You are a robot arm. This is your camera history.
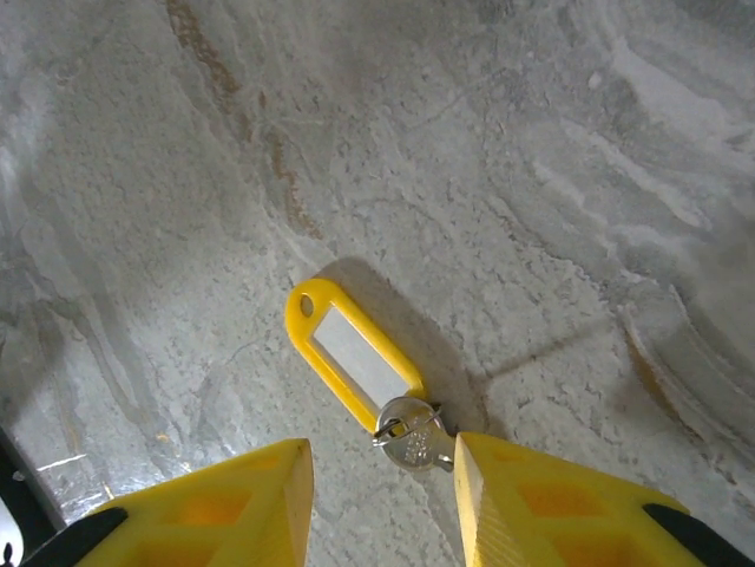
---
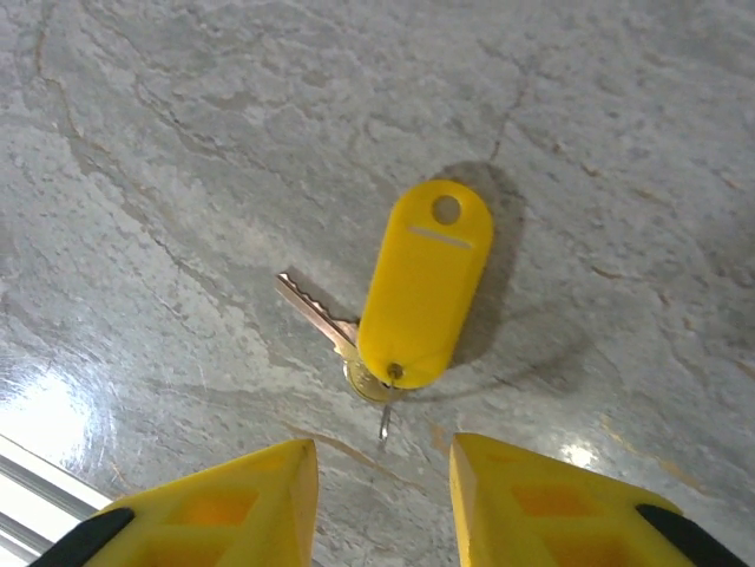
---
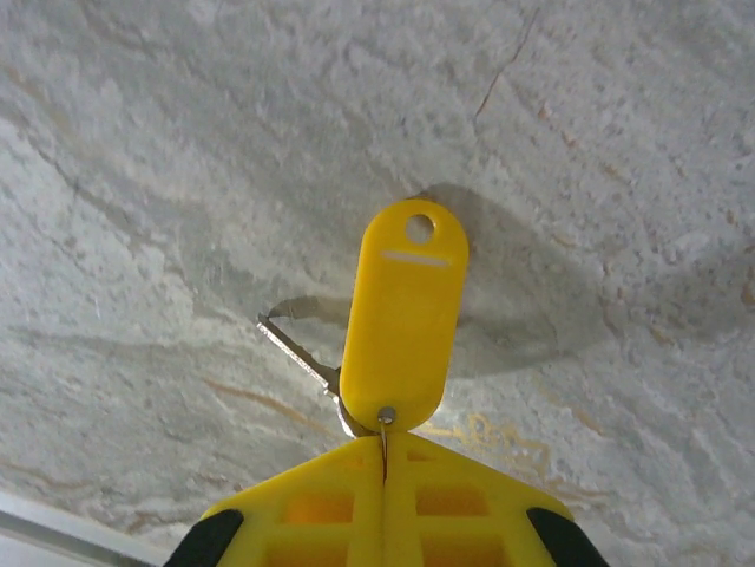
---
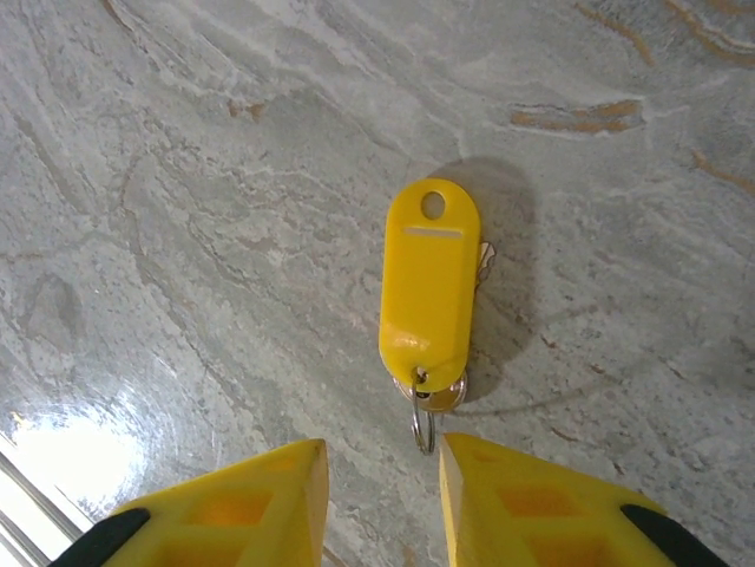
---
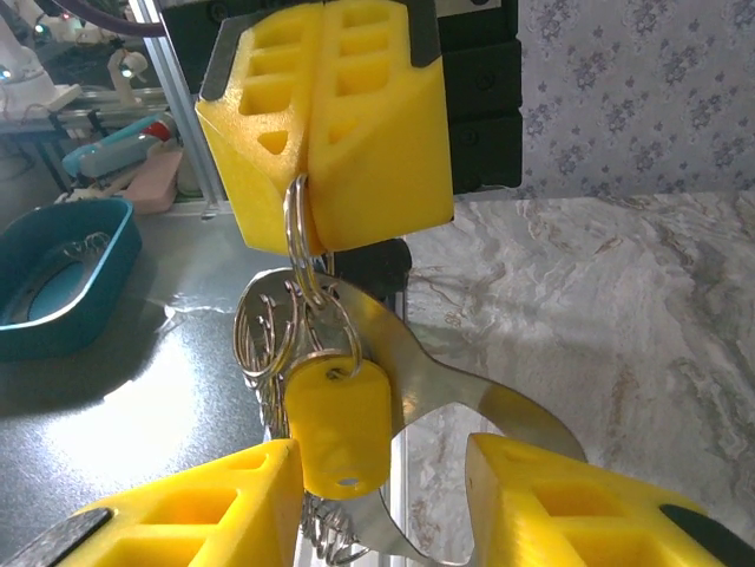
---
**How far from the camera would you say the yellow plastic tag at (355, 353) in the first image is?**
0.120 metres.

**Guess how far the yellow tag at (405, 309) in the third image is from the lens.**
It's 0.092 metres away.

